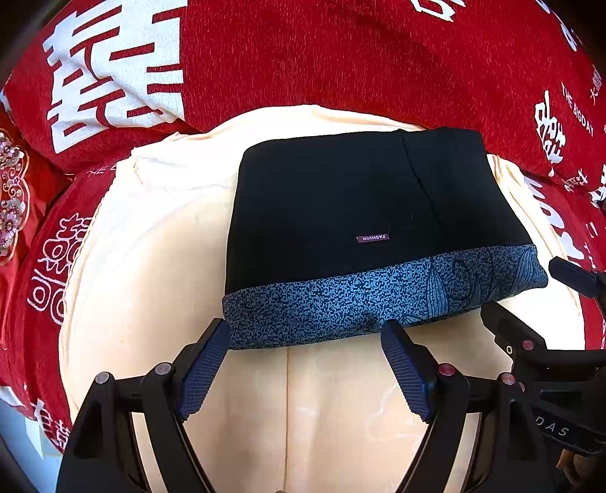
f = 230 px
Question: Which is at less depth: point (374, 432) or the cream blanket at (150, 266)? Answer in JSON.
Answer: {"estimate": "point (374, 432)"}

Question: Depth to point (170, 132), please. Answer in centimeters. Answer in JSON.
Answer: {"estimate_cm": 28.5}

Question: Looking at this photo, what's the depth of point (186, 225) in centimeters? Answer in JSON.
Answer: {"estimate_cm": 22.0}

